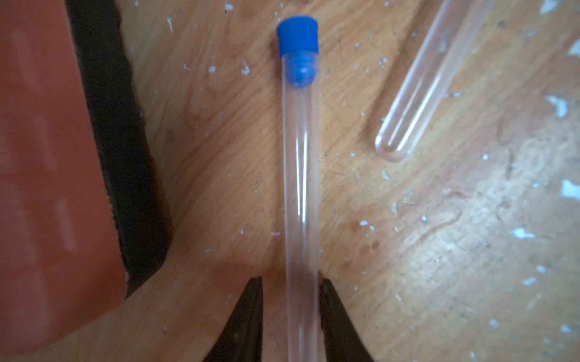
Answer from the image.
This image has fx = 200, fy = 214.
What's the range from the camera to the blue stopper at (297, 30)? Measure in centimetres. Answer in a sentence.
Along the camera's viewing axis, the blue stopper at (297, 30) is 7.6 cm out.
Tell me the sideways offset of the blue stopper at (297, 30) relative to the end effector. Measure in centimetres. Answer in a sentence.
Compared with the fingertips, the blue stopper at (297, 30) sits off to the side by 0.1 cm to the right.
